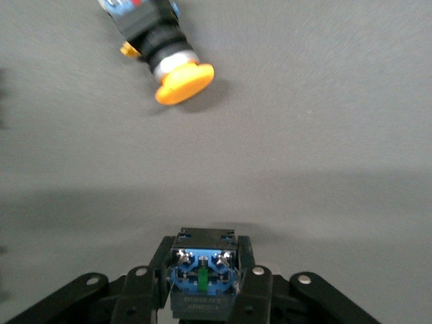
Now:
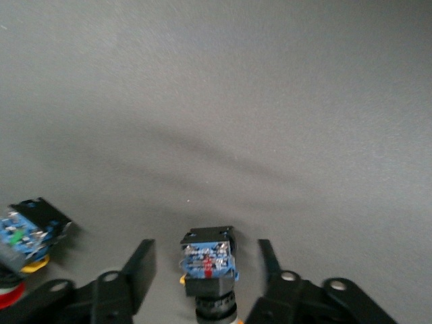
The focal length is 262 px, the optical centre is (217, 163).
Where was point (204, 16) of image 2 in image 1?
out of view
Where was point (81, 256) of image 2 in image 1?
[13, 99]
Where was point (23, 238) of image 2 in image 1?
out of view
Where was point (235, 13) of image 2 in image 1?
out of view
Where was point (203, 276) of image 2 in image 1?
[132, 4]
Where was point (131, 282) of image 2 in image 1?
on the gripper
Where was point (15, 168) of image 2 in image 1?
out of view
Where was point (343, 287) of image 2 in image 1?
on the gripper
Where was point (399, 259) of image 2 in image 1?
out of view
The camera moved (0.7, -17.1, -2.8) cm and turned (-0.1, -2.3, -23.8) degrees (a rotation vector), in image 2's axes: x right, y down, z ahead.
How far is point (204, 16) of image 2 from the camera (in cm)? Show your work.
Same point in image 1: out of view, so can't triangulate
Estimated depth ≈ 17.9 cm
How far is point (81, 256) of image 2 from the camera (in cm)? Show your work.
Same point in image 1: (13, 99)
Lens distortion: small
Corrected for the turn = (13, 99) rotated by (0.1, 2.3, 23.8) degrees = (71, 27)
Disparity in y = 27 - 256 = -229 px
Pixels from centre = 27 - 163 = -136 px
Depth = (focal length · move down - pixels from centre · move ahead) / disparity = (262 · (-17.1) - (-136) · (-2.8)) / (-229) = (-4480.2 - 380.8) / (-229) = -4861 / (-229) = 21.2 cm
